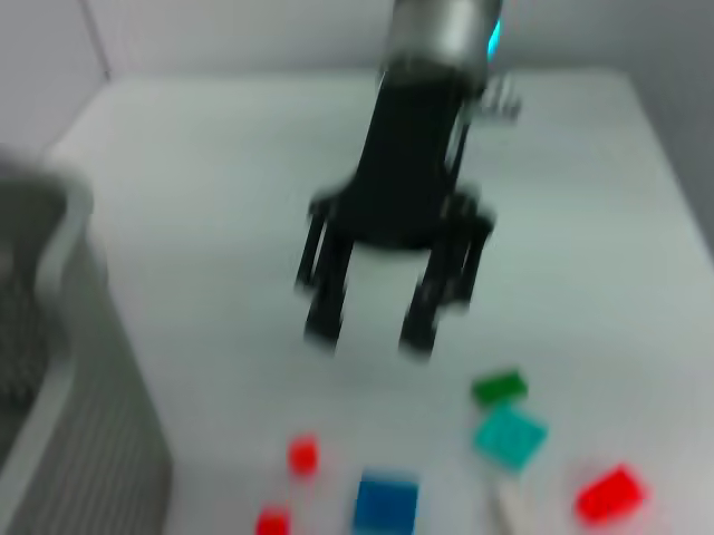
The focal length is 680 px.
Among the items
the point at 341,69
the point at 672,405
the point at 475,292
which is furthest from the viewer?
the point at 341,69

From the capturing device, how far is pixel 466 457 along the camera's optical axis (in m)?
0.392

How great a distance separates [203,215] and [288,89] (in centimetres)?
24.6

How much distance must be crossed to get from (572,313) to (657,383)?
2.89 inches

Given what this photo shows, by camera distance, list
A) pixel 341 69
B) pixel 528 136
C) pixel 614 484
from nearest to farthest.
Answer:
1. pixel 614 484
2. pixel 528 136
3. pixel 341 69

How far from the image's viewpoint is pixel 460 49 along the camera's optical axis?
12.96 inches

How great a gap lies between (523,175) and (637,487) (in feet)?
1.057

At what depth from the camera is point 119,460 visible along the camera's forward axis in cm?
30.5

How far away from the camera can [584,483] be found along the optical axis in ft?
1.235

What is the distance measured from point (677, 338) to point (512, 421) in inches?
5.51

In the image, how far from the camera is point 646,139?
64.7 centimetres

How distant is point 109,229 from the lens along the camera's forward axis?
0.586 m

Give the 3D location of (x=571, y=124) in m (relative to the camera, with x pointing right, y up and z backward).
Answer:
(0.220, 0.146, -0.676)

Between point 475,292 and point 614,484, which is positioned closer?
point 614,484

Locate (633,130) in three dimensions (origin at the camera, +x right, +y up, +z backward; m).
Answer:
(0.273, 0.136, -0.659)

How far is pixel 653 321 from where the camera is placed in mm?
465

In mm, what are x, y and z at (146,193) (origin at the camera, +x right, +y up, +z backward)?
(-185, 72, -624)

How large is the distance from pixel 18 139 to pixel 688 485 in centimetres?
62.2

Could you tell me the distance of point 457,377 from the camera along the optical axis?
437mm

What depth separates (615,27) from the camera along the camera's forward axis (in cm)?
74.3

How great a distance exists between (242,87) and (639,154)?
431 millimetres

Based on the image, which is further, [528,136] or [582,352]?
[528,136]

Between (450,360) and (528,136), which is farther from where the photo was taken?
(528,136)
